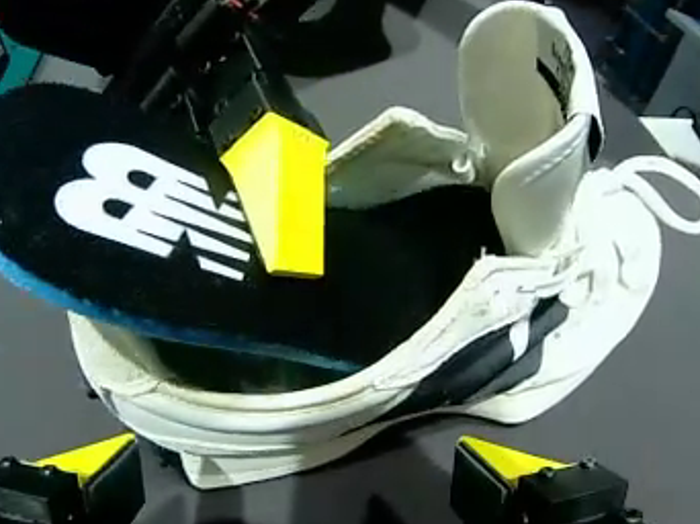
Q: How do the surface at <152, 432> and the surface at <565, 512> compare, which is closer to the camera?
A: The surface at <565, 512>
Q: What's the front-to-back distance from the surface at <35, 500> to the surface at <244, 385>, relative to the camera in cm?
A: 6.2 cm
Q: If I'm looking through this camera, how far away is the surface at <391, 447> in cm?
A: 18.9 cm
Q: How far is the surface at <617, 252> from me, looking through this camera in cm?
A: 17.0 cm
